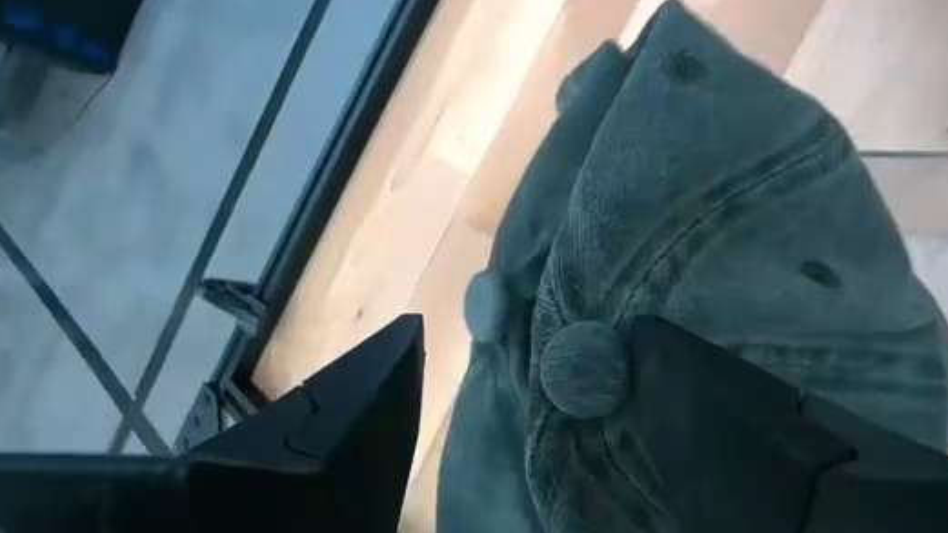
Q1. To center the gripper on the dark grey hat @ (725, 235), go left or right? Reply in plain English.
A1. In this image, the dark grey hat @ (725, 235) sits on the gripper's right.

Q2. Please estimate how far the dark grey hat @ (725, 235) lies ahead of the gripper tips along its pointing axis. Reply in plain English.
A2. Projected onto the approach axis, the distance from the fingertips to the dark grey hat @ (725, 235) comes to 1.4 cm.

